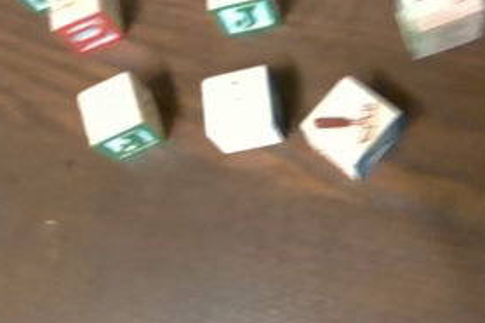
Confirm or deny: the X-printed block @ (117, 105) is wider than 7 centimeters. nope
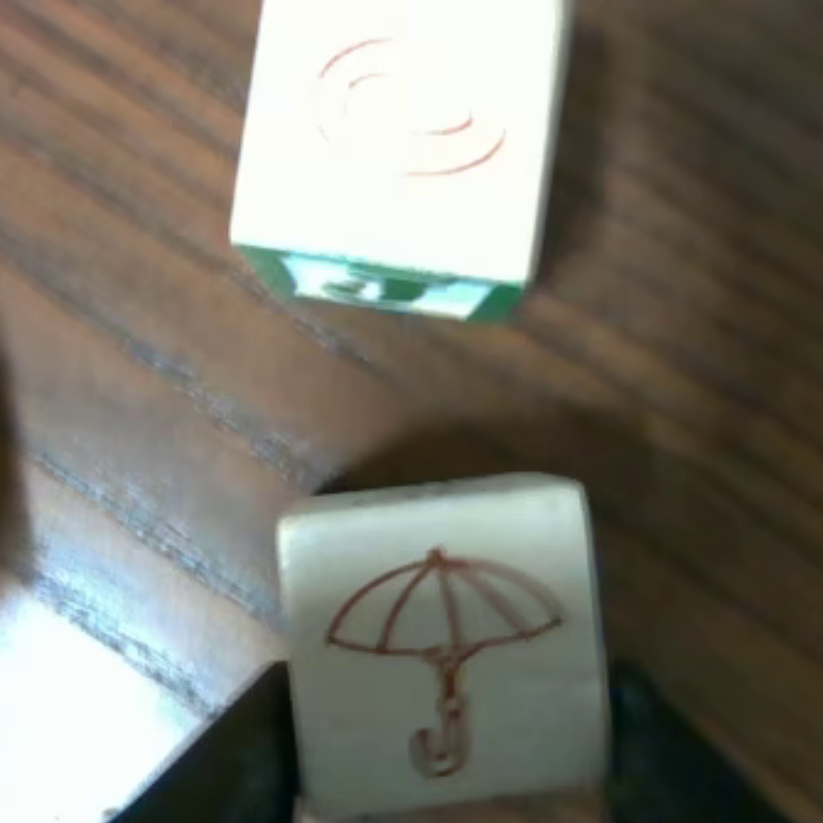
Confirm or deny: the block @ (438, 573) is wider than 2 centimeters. yep
